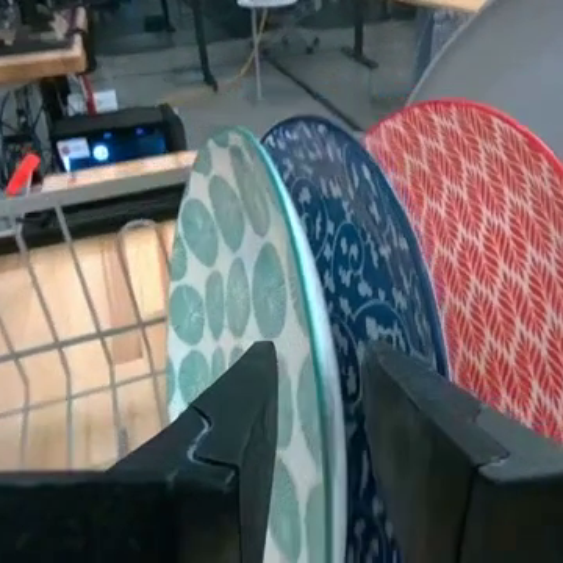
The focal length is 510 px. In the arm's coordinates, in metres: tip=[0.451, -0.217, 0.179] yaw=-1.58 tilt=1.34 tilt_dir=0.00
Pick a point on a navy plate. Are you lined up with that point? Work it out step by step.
Navy plate: at (362, 266)
Going straight down, the gripper lands at: (337, 364)
Offset right in the image ≈ 0.009 m
Offset up in the image ≈ 0.030 m
Image right, in the arm's axes = (cos(yaw), sin(yaw)) = (cos(-1.58), sin(-1.58)) = (-0.009, -1.000)
Image up, in the arm's axes = (-sin(yaw), cos(yaw)) = (1.000, -0.009)
Move = offset right × image right + offset up × image up = 0.009 × (-0.009, -1.000) + 0.030 × (1.000, -0.009) = (0.030, -0.009) m
Goal = tip + move = (0.451, -0.217) + (0.030, -0.009) = (0.481, -0.226) m
Distance to move = √(0.030² + (-0.009)²) = 0.031 m
Lined up (within 0.02 m)? 0.031 ≥ 0.02, so no
